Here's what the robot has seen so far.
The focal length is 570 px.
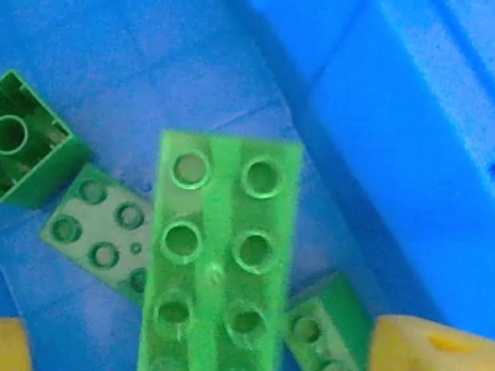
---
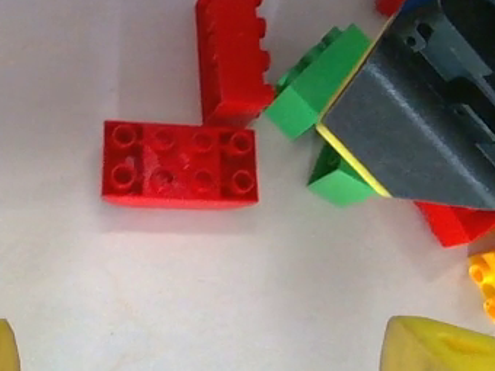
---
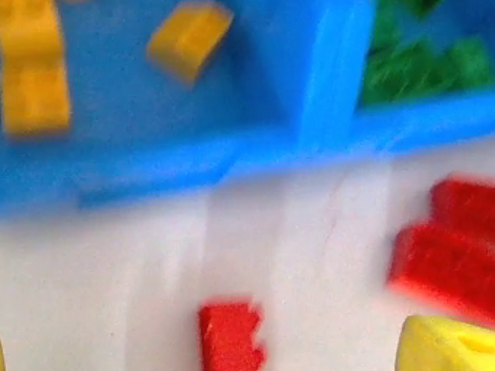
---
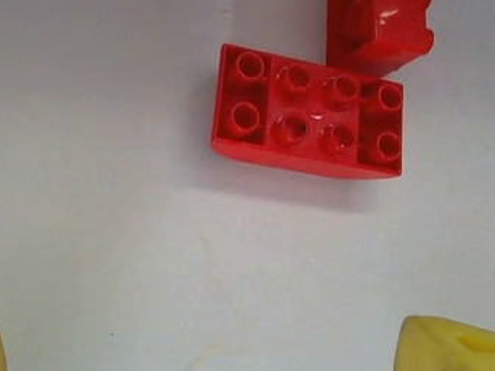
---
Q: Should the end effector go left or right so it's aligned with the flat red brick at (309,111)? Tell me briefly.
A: The answer is right.
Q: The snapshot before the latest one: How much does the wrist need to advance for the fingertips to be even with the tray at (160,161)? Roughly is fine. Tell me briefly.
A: Around 14 centimetres to go.
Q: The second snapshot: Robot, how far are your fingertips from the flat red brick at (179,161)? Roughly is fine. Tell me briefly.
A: Approximately 13 centimetres.
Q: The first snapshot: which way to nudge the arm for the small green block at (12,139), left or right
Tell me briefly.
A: From what I can see, left.
